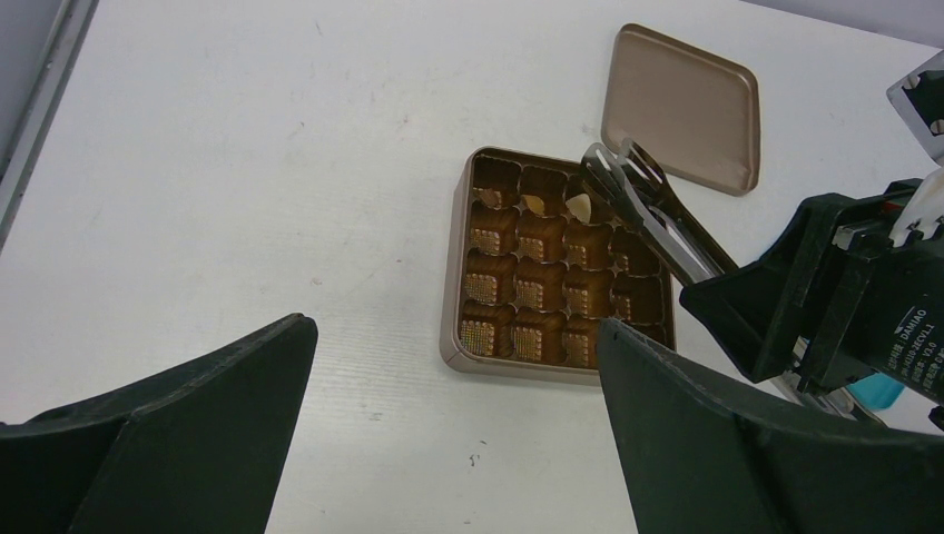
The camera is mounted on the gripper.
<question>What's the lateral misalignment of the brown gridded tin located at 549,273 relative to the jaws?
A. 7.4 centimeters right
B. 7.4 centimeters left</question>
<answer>A.</answer>
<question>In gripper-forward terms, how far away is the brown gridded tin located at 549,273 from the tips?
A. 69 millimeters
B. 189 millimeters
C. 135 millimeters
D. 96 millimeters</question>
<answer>B.</answer>
